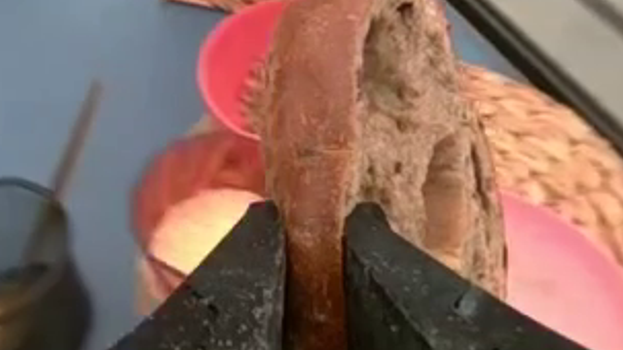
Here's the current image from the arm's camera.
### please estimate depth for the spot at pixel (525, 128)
52 centimeters

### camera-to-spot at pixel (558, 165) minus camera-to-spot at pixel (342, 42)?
40 centimeters

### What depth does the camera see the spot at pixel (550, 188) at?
50 centimeters

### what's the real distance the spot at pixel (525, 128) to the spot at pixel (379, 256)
46 centimeters

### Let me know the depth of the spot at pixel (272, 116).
11 centimeters

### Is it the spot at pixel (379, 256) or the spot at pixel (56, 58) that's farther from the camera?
the spot at pixel (56, 58)

